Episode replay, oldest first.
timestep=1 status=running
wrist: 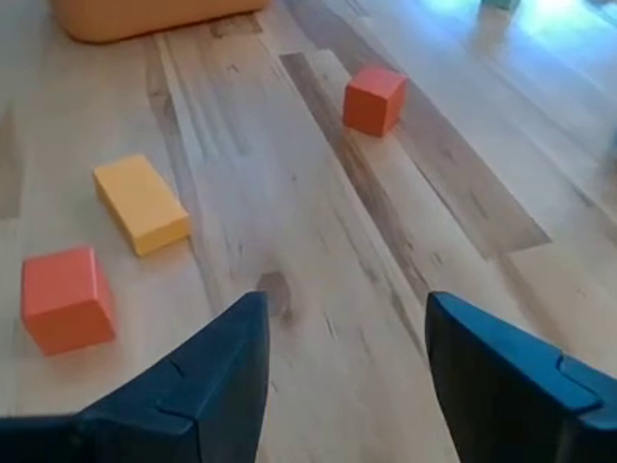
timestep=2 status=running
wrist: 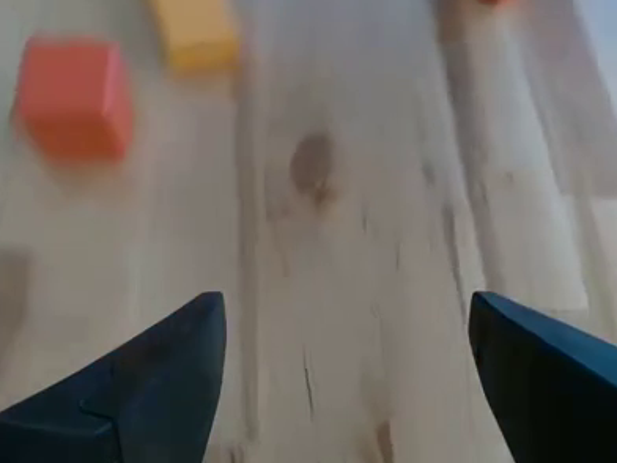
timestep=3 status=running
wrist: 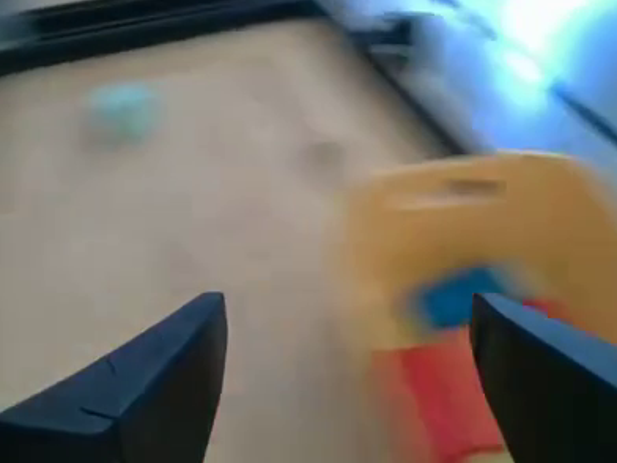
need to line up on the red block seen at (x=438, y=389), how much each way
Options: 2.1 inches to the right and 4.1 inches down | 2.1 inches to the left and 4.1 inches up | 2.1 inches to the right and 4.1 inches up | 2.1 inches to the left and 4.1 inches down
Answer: 2.1 inches to the right and 4.1 inches down
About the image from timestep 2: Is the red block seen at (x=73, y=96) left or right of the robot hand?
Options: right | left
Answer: left
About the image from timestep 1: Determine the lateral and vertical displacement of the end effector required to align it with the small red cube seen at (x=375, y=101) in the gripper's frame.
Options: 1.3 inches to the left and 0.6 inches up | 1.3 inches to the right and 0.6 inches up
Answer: 1.3 inches to the right and 0.6 inches up
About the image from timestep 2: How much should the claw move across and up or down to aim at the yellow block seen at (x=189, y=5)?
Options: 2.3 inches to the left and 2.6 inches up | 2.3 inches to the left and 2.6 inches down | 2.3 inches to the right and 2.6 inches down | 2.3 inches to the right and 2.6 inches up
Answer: 2.3 inches to the left and 2.6 inches up
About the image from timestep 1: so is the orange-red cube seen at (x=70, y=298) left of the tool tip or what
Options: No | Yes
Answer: Yes
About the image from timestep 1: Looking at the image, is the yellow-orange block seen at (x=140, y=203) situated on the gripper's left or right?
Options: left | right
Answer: left
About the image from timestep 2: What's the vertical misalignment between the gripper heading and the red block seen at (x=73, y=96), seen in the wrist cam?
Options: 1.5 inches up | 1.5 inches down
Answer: 1.5 inches up
